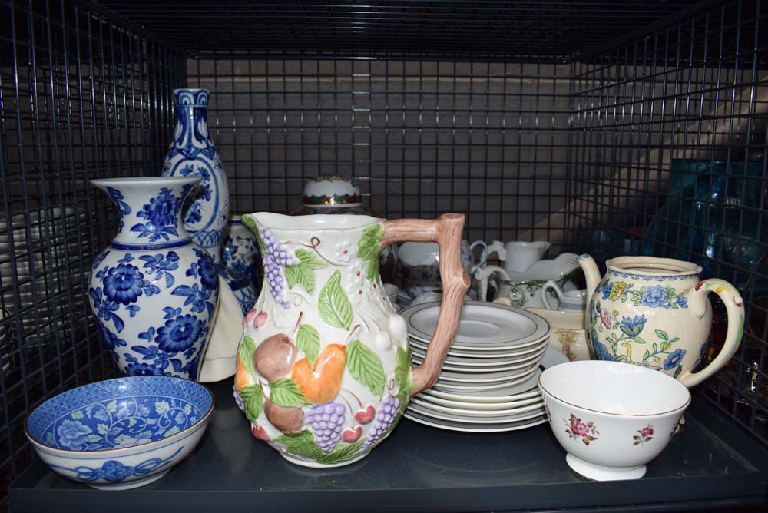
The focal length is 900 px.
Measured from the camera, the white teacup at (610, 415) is 69.3 cm away.
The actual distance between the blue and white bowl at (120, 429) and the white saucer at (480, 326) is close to 34.6 cm.
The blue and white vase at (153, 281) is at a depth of 81.8 cm.
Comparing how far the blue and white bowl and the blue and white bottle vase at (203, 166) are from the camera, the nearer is the blue and white bowl.
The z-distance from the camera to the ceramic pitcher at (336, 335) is 71.5 cm.
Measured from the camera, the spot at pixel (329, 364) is 70.5 cm away.
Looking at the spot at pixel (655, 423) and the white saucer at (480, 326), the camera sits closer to the spot at pixel (655, 423).
